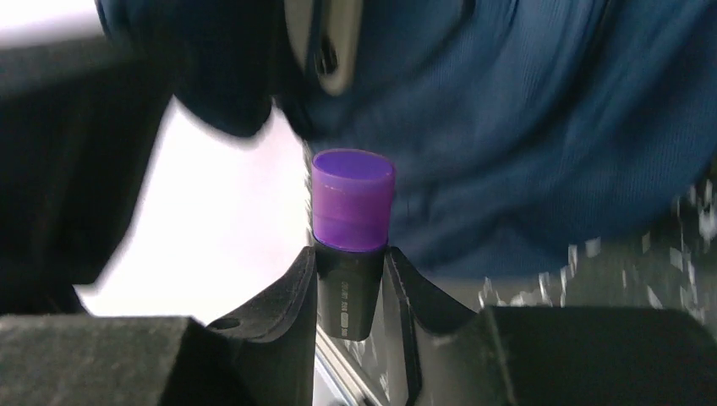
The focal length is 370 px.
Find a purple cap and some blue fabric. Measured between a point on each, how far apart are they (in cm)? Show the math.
Purple cap: at (352, 172), depth: about 11.1 cm
Blue fabric: at (531, 178), depth: about 12.8 cm
Offset across the image: about 6.3 cm
Depth offset = 12.8 - 11.1 = 1.7 cm
Distance = sqrt(offset across the image^2 + depth offset^2) = sqrt(6.3^2 + 1.7^2) = 6.5 cm
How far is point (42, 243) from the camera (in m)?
0.105
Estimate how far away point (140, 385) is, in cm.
3.0
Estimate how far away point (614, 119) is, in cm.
11.2
